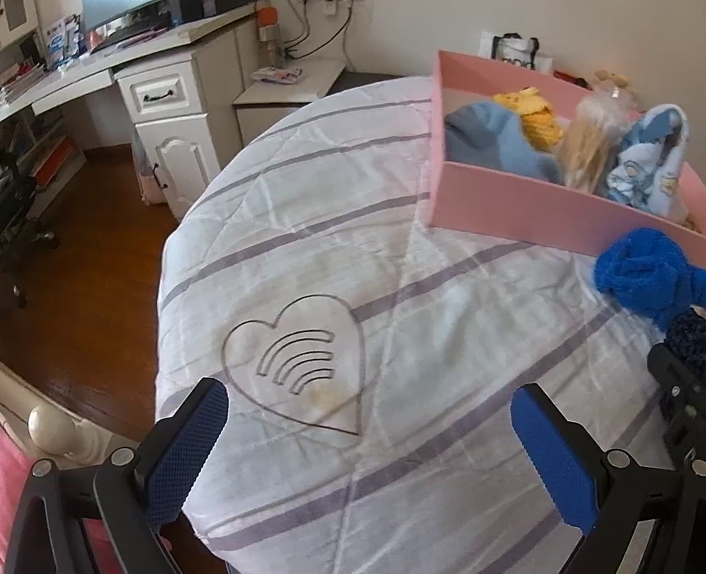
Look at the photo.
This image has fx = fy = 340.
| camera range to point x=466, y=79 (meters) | 0.306 |
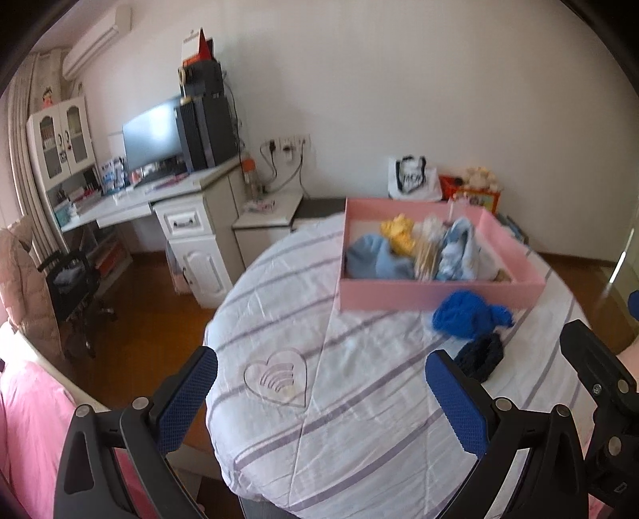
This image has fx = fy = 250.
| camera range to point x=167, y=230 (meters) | 1.019 |
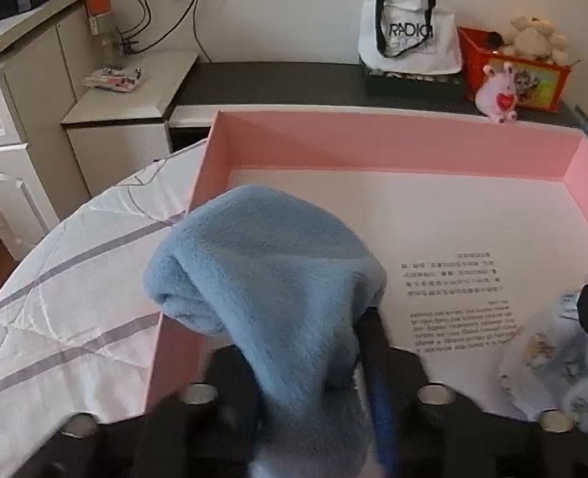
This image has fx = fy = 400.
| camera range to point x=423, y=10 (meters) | 0.872 |
